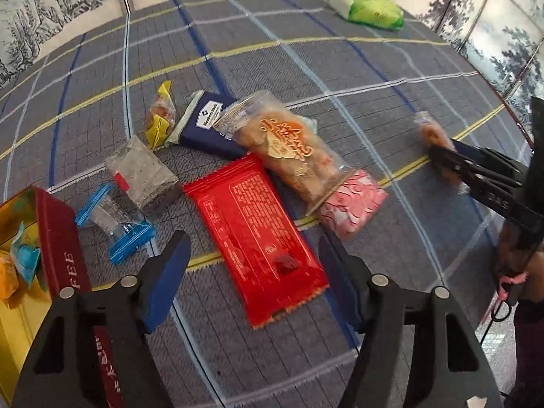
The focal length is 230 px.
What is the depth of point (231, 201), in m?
0.156
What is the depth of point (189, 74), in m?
0.239
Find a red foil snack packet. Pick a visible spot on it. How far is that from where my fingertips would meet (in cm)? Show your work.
Where the fingertips would meet: at (255, 235), depth: about 13.1 cm
Red foil snack packet: at (277, 273), depth: about 13.5 cm
Ahead = object depth - fingertip depth = 13.5 - 13.1 = 0.4 cm
Right of the fingertips: about 1.3 cm
Down from the fingertips: about 2.6 cm
Straight-line distance = sqrt(ahead^2 + right^2 + down^2) = sqrt(0.4^2 + 1.3^2 + 2.6^2) = 2.9 cm
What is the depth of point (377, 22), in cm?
32.5
